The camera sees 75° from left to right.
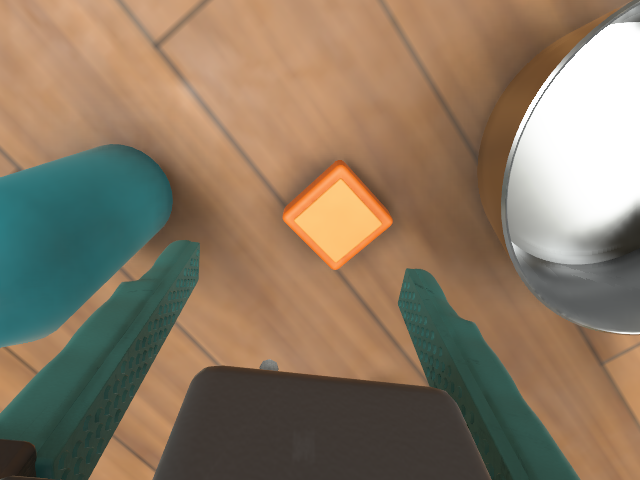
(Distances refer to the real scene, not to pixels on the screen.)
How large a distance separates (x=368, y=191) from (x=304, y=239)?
5.0 cm

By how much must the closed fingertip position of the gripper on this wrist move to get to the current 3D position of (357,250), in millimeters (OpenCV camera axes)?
(31, -7, 102)

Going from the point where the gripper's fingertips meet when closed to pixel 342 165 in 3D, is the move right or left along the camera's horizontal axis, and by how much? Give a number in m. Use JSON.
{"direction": "right", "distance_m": 0.021}

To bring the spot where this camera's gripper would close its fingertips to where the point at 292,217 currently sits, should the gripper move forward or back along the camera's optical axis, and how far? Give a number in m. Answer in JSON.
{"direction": "forward", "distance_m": 0.093}

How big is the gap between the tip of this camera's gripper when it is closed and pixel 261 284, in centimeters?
14.0

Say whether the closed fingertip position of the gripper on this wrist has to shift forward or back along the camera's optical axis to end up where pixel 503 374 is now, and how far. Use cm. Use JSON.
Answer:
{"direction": "back", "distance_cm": 5.9}

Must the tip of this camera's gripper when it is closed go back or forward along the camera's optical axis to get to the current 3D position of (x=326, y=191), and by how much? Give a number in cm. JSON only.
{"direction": "forward", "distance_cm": 8.5}

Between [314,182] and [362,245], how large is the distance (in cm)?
5.0

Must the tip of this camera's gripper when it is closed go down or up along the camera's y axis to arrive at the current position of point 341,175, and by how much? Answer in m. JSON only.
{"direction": "up", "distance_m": 0.052}

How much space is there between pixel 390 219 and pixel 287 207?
66 mm

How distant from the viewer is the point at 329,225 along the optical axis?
260mm

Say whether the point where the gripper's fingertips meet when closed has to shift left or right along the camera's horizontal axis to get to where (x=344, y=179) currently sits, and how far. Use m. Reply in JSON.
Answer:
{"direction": "right", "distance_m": 0.022}

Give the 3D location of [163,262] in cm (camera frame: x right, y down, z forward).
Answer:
(-5.3, 0.8, 14.1)

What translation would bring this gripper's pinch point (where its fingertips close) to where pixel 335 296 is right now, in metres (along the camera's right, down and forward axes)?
(0.018, 0.028, 0.138)

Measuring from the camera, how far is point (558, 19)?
0.242 m

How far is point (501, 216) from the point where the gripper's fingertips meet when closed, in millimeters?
111

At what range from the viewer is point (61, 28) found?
0.242m

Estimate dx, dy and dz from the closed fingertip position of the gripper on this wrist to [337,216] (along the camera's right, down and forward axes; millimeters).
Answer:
(18, -28, 90)

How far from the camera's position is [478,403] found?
0.098 meters

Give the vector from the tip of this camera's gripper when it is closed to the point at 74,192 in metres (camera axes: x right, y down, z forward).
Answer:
(-0.101, -0.035, 0.017)
